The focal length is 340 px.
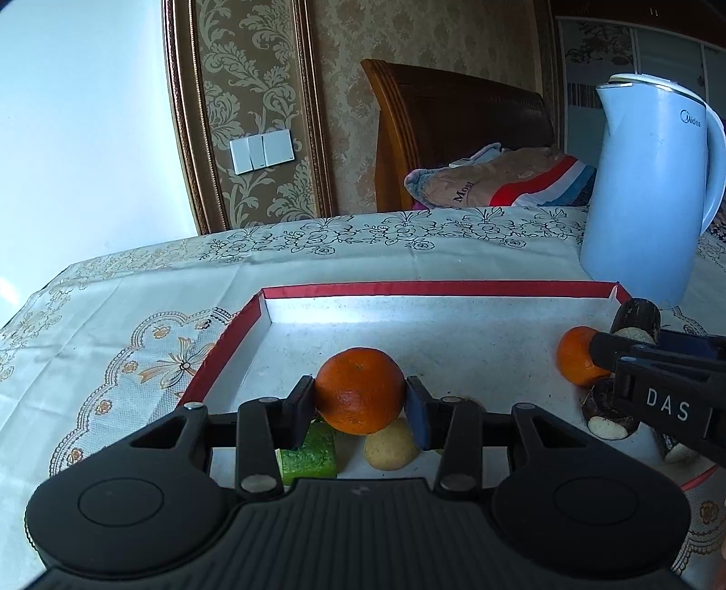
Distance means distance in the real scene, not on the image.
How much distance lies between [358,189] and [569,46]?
124.04 inches

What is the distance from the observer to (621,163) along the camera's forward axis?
239 mm

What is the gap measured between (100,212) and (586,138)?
3681 mm

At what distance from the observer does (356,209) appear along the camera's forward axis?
1.151 metres

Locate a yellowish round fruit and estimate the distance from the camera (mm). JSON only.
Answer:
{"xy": [391, 447], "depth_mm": 158}

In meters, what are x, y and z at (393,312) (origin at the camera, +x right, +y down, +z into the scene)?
(0.028, 0.009, 0.273)

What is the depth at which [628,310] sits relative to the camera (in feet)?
0.501

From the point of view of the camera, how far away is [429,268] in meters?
0.356

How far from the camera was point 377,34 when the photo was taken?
3.055 ft

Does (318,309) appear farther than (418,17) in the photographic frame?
No

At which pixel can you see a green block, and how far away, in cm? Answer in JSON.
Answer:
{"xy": [313, 452], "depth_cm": 15.0}

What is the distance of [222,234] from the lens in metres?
0.526

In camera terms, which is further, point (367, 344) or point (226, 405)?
point (367, 344)

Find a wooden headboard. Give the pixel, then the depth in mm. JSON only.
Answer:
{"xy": [454, 123], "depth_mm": 1196}

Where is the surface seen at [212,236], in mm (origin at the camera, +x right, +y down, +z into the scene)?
(-243, -108, 520)

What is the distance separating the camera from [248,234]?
1.666 feet

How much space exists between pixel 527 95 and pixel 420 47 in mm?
1131

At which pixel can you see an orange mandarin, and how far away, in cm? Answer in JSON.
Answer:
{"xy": [360, 388], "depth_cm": 13.4}

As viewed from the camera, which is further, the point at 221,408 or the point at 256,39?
the point at 256,39

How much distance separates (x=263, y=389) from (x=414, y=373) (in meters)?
0.105

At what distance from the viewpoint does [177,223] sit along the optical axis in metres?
0.743
